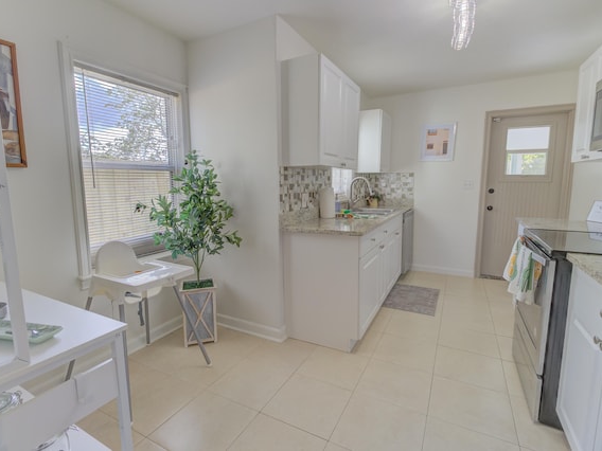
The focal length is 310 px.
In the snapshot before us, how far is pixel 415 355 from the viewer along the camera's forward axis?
7.38 ft

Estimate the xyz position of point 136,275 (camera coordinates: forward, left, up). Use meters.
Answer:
(1.82, 0.97, -0.30)

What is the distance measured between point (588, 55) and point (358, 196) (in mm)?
2533

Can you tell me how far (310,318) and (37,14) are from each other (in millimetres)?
2481

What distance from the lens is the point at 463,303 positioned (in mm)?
3187

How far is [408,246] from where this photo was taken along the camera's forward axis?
399cm

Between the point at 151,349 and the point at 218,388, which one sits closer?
the point at 218,388

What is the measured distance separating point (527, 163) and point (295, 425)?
12.3 ft

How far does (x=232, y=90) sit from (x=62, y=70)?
3.45 feet

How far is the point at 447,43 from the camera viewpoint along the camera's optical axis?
2609mm

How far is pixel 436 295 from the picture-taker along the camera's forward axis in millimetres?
3375

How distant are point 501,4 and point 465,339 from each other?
233cm

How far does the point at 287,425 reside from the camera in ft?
5.24

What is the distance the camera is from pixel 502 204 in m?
3.83

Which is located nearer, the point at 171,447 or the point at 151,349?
the point at 171,447

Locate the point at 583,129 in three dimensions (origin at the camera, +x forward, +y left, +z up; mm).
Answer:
(2538, -2206, 749)

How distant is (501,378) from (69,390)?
2.27 m

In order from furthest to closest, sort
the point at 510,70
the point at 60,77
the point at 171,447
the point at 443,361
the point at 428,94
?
the point at 428,94
the point at 510,70
the point at 443,361
the point at 60,77
the point at 171,447

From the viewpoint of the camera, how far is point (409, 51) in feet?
9.04

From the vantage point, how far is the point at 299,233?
234cm

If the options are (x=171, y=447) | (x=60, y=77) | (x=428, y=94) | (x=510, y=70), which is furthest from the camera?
(x=428, y=94)

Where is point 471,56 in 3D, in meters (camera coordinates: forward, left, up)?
(2.90, -1.54, 1.53)

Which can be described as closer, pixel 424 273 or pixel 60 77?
pixel 60 77
